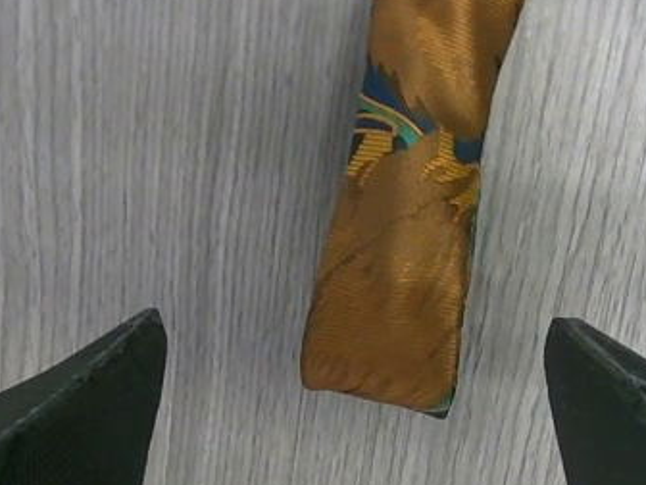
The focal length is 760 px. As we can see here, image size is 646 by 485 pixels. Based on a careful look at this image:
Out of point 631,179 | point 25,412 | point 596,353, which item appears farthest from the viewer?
point 631,179

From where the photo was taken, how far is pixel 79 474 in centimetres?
10.6

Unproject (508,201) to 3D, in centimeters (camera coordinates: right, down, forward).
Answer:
(4.2, -0.9, 16.7)

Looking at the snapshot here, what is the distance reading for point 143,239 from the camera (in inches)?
7.25

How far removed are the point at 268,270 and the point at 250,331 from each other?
0.053ft

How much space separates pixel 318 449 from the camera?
0.189m

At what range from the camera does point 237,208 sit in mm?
178

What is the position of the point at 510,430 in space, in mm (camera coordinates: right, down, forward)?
(45, 45, 179)

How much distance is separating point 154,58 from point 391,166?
0.066 meters

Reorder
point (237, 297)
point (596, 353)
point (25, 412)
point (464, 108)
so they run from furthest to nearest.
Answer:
point (237, 297)
point (464, 108)
point (596, 353)
point (25, 412)

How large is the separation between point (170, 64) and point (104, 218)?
0.132 ft

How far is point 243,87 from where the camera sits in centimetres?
17.2

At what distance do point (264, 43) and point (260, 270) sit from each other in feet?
0.171

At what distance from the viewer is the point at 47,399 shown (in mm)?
103

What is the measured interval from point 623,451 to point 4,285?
15.2cm

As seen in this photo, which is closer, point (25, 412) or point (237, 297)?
point (25, 412)

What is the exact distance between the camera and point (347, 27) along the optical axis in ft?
0.542

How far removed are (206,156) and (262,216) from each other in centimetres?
1.9

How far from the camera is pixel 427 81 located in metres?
0.139

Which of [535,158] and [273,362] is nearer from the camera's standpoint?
[535,158]

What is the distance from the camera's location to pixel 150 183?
181 mm

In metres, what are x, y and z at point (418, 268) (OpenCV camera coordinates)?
(0.018, 0.005, 0.142)

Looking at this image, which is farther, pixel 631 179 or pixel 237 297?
pixel 237 297
